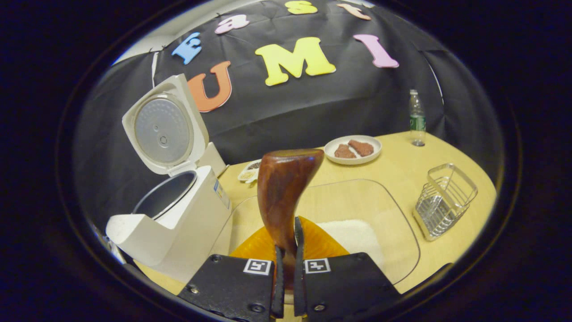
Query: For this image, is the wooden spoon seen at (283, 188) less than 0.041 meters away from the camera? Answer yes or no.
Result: No.
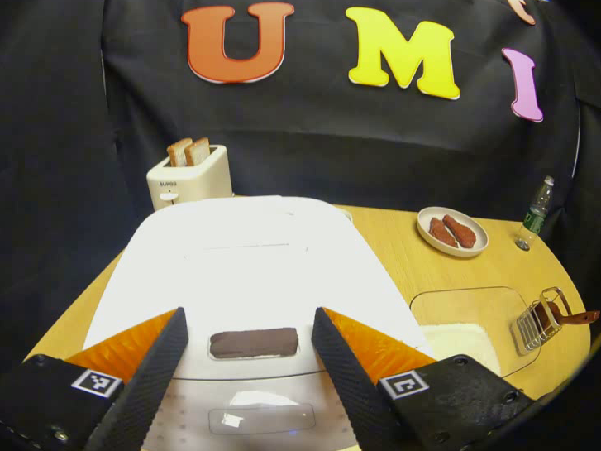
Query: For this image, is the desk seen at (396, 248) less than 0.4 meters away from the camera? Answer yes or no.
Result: No.
